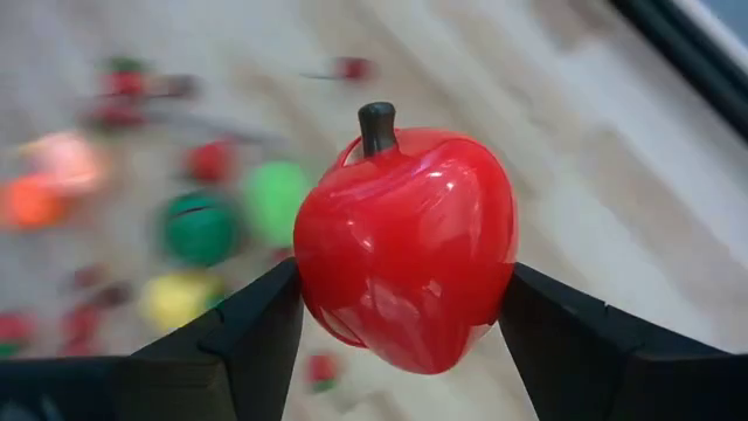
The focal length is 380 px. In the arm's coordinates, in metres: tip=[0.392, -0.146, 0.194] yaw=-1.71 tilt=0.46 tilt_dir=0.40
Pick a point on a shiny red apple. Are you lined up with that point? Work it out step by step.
Shiny red apple: at (407, 244)
Spot straight below the gripper: (409, 273)
Gap right in the image: about 0.004 m
Gap up in the image: about 0.010 m
Image right, in the arm's axes = (cos(yaw), sin(yaw)) = (cos(-1.71), sin(-1.71)) = (-0.139, -0.990)
Image up, in the arm's axes = (-sin(yaw), cos(yaw)) = (0.990, -0.139)
Move = gap right * image right + gap up * image up = 0.004 * (-0.139, -0.990) + 0.010 * (0.990, -0.139) = (0.009, -0.005) m
Goal = tip + move = (0.392, -0.146) + (0.009, -0.005) = (0.401, -0.151) m
Length of the move = sqrt(0.009^2 + (-0.005)^2) = 0.010 m
Lined up (within 0.02 m)? 0.010 < 0.02, so yes
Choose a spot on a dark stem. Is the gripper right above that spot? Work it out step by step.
Dark stem: at (376, 123)
Spot straight below the gripper: (409, 273)
Gap right in the image: about -0.004 m
Gap up in the image: about 0.038 m
Image right, in the arm's axes = (cos(yaw), sin(yaw)) = (cos(-1.71), sin(-1.71)) = (-0.139, -0.990)
Image up, in the arm's axes = (-sin(yaw), cos(yaw)) = (0.990, -0.139)
Move = gap right * image right + gap up * image up = -0.004 * (-0.139, -0.990) + 0.038 * (0.990, -0.139) = (0.038, -0.001) m
Goal = tip + move = (0.392, -0.146) + (0.038, -0.001) = (0.430, -0.147) m
Length of the move = sqrt(0.038^2 + (-0.001)^2) = 0.038 m
Lined up (within 0.02 m)? 0.038 >= 0.02, so no
